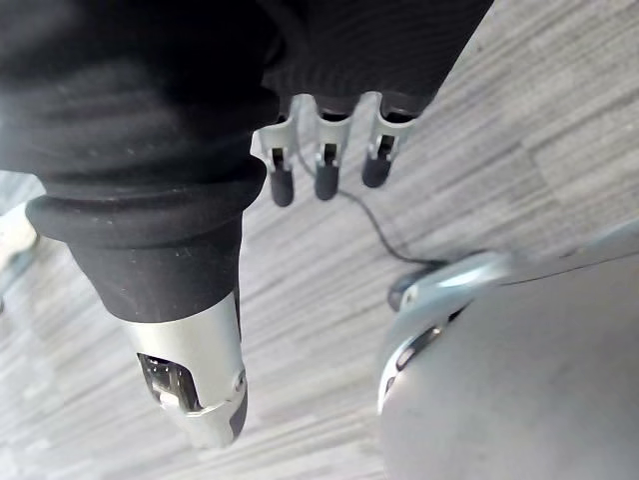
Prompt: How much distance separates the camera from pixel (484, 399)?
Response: 15.6cm

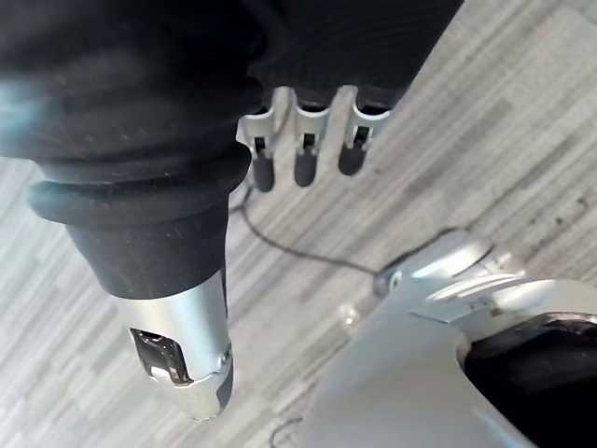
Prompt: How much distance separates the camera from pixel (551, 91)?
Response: 45.9cm

